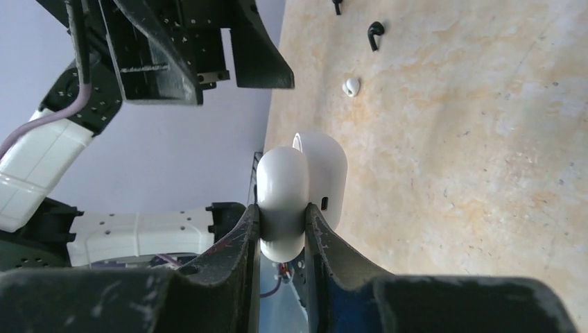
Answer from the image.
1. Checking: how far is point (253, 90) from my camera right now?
Approximately 73.5 centimetres.
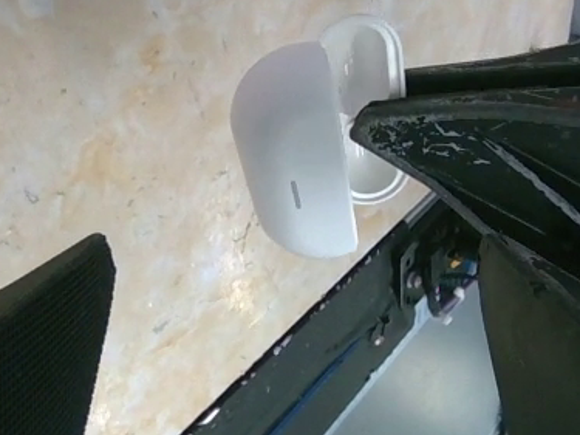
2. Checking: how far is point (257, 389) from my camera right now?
Approximately 41.5 centimetres.
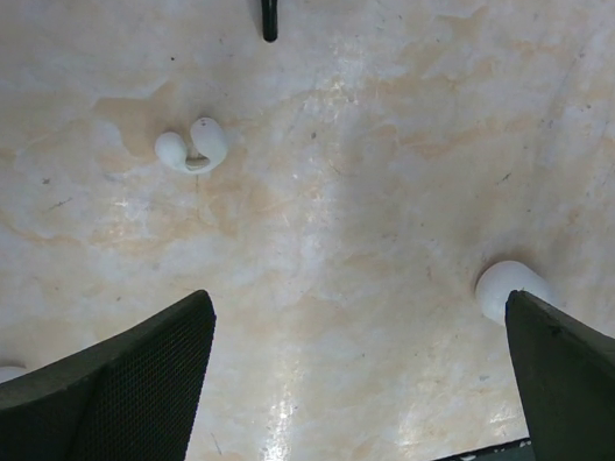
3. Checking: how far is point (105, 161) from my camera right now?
Approximately 21.0 centimetres.
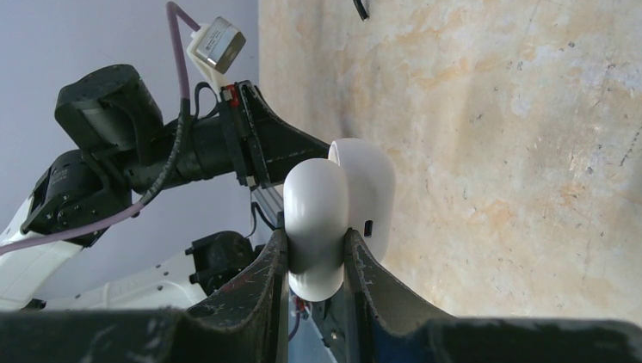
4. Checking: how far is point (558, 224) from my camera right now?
Approximately 19.0 centimetres.
